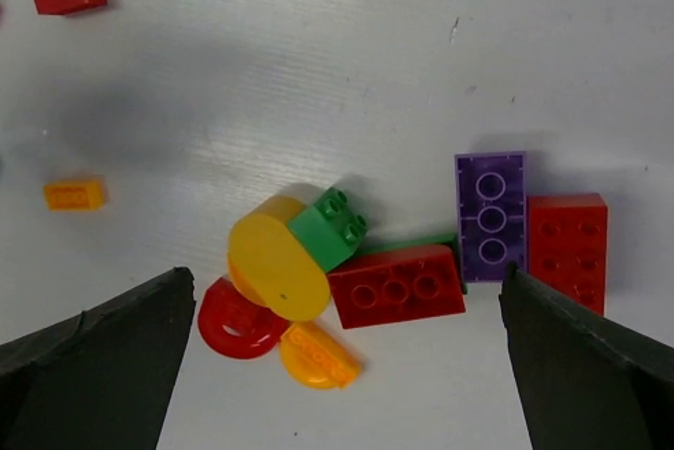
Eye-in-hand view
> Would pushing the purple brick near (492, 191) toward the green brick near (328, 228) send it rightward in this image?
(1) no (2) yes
1
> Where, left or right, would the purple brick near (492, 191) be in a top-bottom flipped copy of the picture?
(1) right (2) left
1
